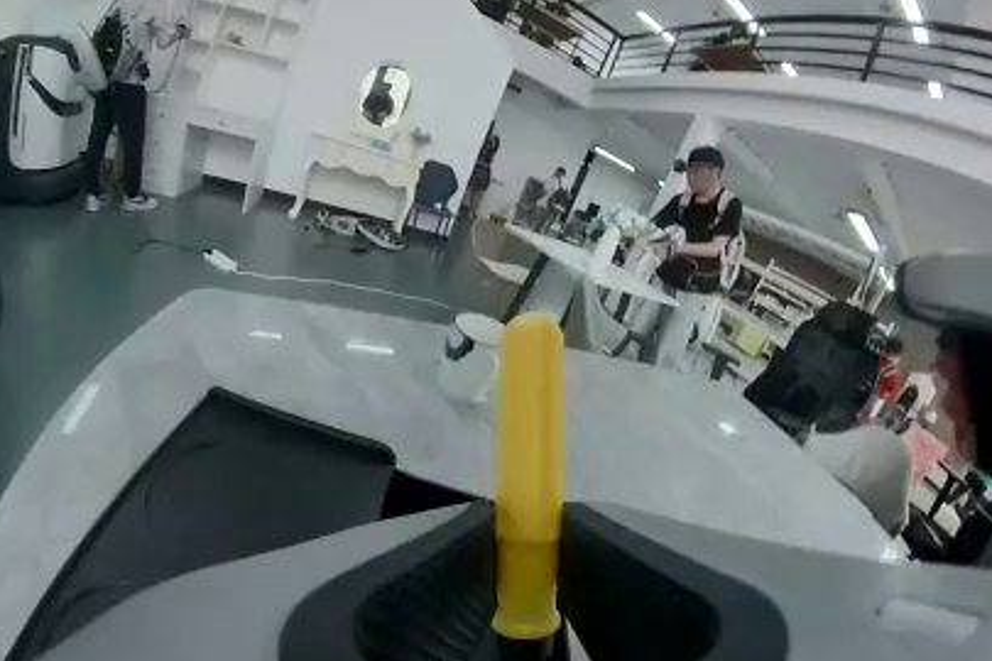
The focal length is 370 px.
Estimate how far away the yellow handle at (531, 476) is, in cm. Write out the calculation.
Physical size ~ 1.8 cm
Edges: (499, 475), (562, 477)
Size in the image = sqrt((562 - 499)**2 + (477 - 475)**2) = 63 px
Depth = focal length * physical size / size in the image = 370 * 1.8 / 63 = 10.6 cm
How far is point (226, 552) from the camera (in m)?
0.134
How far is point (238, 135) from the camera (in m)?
2.384
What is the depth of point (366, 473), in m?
0.216
